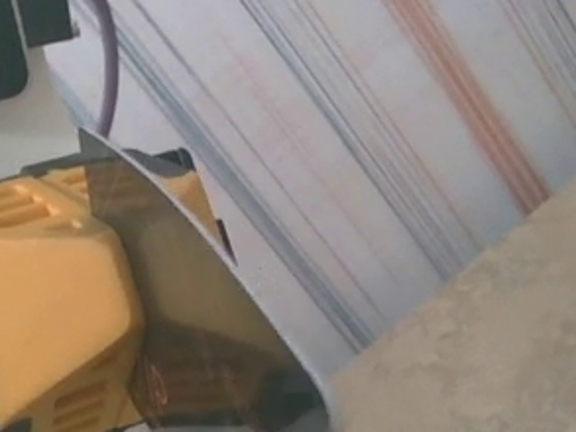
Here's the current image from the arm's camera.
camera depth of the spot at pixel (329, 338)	79.2 cm.
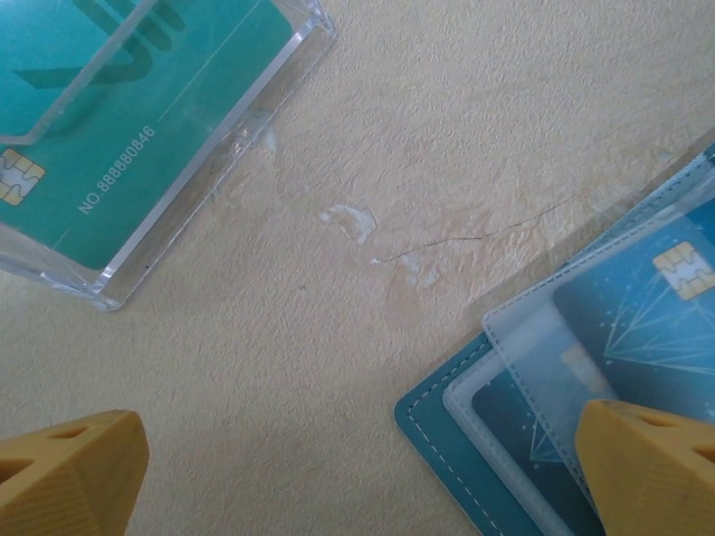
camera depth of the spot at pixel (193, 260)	12.3 cm.
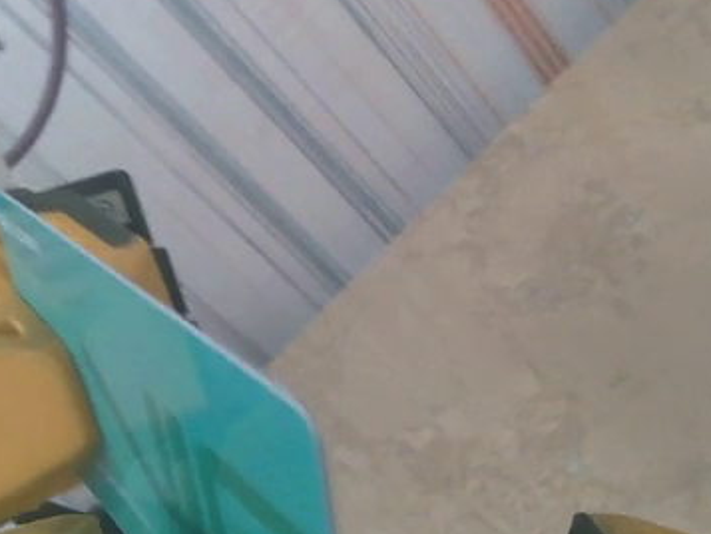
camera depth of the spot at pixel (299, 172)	73.4 cm.
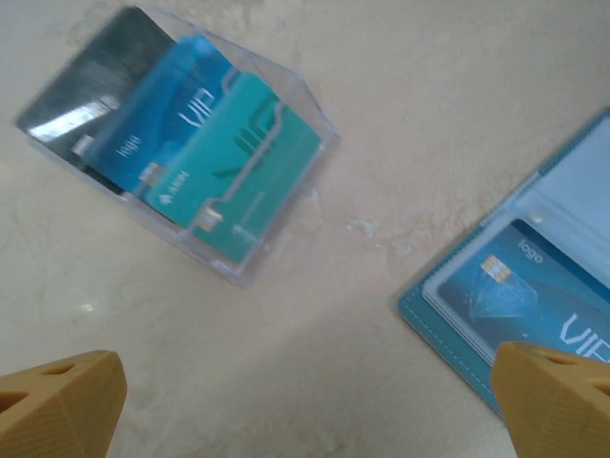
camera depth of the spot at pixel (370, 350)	17.4 cm.
